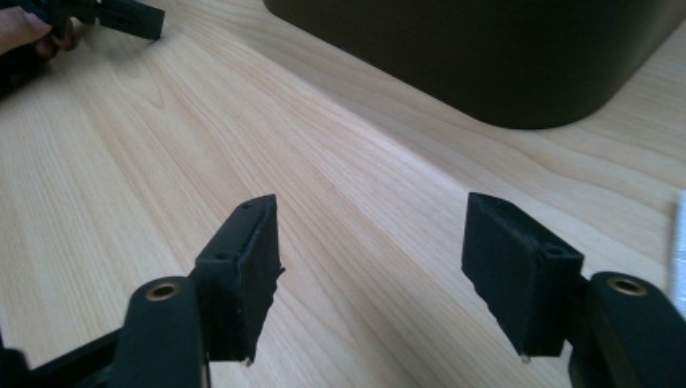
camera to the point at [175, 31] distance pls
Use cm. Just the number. 27.7
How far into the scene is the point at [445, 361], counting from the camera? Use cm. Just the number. 12.0
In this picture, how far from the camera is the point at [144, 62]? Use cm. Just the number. 26.3
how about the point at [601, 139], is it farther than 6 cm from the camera Yes
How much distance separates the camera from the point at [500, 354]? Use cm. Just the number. 11.8
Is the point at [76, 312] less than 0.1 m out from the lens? No
